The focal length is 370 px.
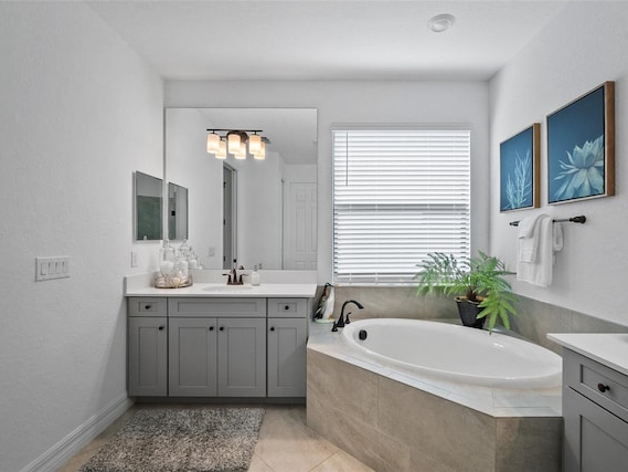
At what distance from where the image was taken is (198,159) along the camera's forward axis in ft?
10.1

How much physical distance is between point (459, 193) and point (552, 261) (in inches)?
44.9

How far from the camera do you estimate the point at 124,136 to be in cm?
252

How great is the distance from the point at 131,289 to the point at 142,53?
1667mm

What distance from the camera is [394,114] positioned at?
2.99 meters

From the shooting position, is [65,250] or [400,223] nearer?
[65,250]

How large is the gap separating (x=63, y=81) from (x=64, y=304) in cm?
116

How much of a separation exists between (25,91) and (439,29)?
2221mm

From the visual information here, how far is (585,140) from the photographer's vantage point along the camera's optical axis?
1789 millimetres

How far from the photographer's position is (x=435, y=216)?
3.02m

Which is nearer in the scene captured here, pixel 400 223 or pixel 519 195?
pixel 519 195

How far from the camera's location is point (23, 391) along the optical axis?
1708mm

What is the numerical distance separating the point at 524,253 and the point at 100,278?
2548 millimetres

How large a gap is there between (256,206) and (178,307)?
98 centimetres

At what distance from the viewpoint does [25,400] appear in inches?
67.7

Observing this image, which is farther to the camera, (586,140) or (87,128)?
(87,128)

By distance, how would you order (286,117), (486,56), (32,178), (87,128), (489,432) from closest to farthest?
(489,432), (32,178), (87,128), (486,56), (286,117)

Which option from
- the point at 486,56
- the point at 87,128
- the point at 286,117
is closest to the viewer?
the point at 87,128

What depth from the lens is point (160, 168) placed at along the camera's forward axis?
3035 mm

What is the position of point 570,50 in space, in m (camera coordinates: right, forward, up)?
(1.41, 1.95, 1.02)

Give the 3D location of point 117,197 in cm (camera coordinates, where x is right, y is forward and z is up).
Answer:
(-128, 245, 25)

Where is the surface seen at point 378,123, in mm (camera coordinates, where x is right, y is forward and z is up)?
(531, 3000, 928)

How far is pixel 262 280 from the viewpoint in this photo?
307 cm
